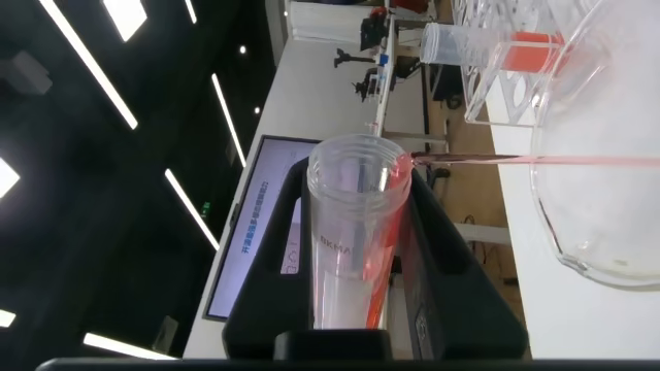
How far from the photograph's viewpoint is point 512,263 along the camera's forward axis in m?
1.752

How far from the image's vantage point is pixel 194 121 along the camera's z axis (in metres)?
4.798

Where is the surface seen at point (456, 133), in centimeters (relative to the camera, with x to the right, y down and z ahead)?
(118.4, -45.8, 298.2)

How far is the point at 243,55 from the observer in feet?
18.977

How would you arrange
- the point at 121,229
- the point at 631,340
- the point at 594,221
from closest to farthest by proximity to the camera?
the point at 631,340, the point at 594,221, the point at 121,229

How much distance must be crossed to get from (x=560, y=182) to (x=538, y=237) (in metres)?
0.053

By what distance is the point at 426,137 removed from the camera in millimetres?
3163

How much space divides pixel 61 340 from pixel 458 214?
3.876 m

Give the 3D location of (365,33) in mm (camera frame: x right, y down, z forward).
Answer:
(364, -1337, 2936)

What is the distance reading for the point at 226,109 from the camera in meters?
5.410

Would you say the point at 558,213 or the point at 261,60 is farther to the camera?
the point at 261,60

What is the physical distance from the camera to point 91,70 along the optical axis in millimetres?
3388

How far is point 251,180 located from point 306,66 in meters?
2.014

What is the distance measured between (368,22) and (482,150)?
4.941ft

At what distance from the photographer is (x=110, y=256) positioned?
11.957 ft

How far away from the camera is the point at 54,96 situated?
3.093 metres

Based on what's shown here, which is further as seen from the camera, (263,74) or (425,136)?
(263,74)

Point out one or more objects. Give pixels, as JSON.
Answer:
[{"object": "tube", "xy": [357, 247]}]
